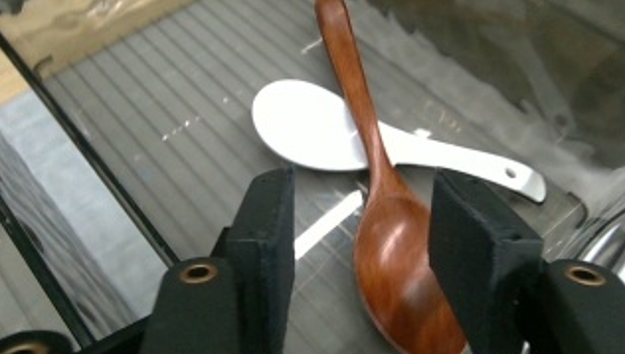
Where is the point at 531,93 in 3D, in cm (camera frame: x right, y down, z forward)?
(10.2, -3.9, 19.7)

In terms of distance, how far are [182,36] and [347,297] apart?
0.172m

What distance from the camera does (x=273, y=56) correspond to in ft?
0.780

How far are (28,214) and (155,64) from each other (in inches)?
4.93

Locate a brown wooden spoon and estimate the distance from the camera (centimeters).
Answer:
(396, 256), 16.5 centimeters

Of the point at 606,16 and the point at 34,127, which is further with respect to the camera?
the point at 34,127

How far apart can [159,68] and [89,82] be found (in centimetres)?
3.6

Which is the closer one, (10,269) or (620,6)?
(620,6)

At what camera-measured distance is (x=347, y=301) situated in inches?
6.78

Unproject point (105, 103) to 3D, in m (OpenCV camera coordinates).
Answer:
(-0.106, -0.038, 0.224)

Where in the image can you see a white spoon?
(303,125)

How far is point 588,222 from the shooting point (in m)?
0.182

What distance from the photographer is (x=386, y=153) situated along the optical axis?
187mm

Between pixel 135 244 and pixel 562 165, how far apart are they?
0.655ft

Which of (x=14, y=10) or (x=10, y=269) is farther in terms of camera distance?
(x=14, y=10)

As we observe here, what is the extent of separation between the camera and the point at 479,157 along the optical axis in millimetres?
187

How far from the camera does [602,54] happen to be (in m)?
0.161

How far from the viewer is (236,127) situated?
215 mm

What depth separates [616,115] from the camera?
0.166 meters
